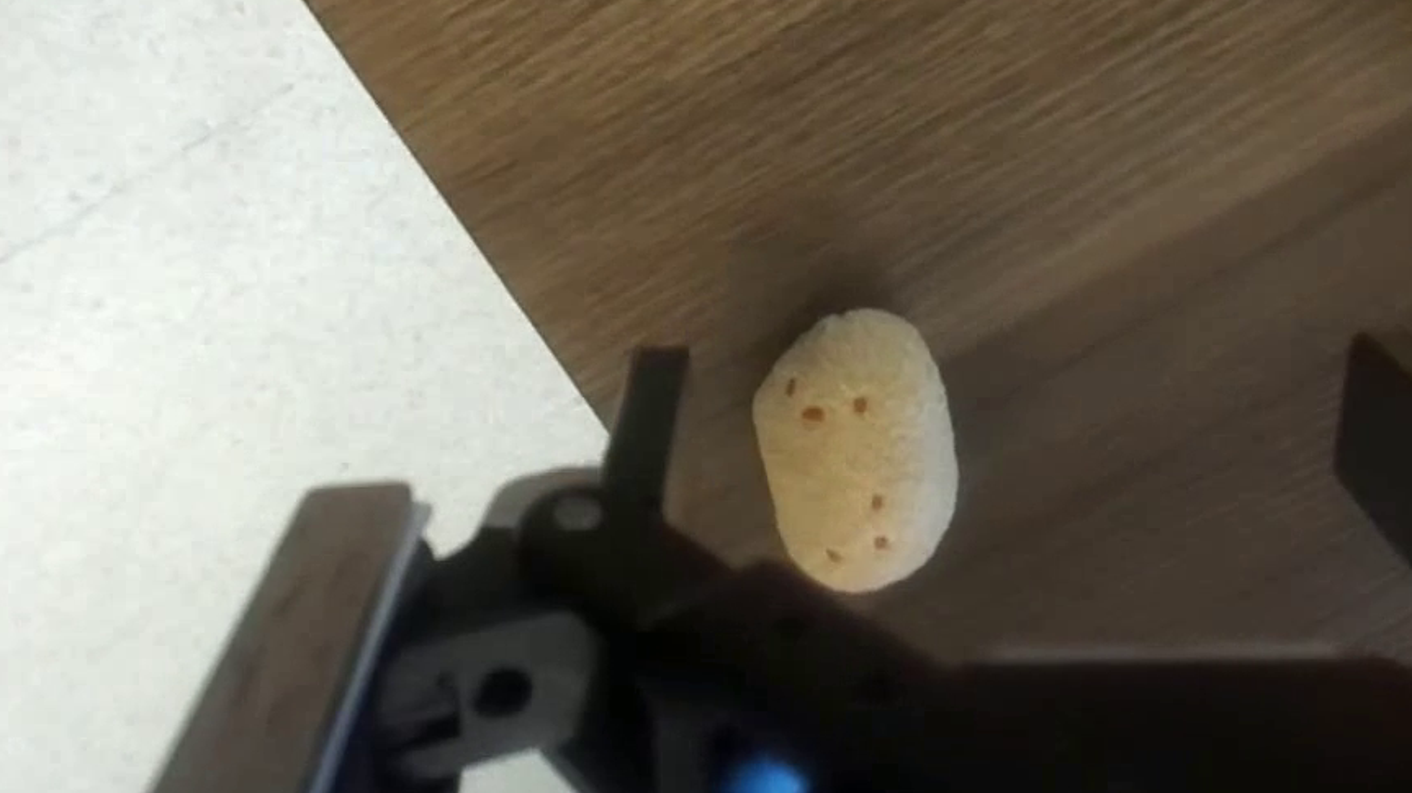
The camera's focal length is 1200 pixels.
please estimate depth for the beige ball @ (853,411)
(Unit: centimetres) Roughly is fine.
23 centimetres
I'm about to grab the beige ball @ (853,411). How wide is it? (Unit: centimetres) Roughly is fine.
4 centimetres
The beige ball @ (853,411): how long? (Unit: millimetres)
54 millimetres
